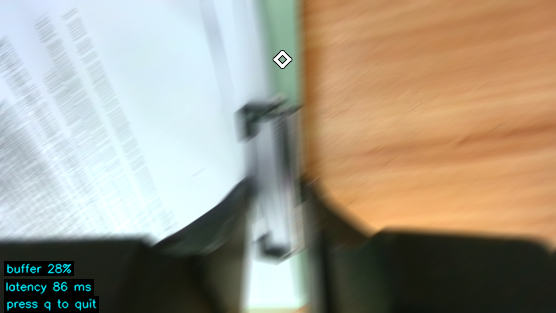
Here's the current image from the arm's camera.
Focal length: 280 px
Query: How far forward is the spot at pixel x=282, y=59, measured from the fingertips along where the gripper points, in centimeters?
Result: 2.6
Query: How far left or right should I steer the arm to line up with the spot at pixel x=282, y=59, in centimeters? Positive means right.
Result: 0.4
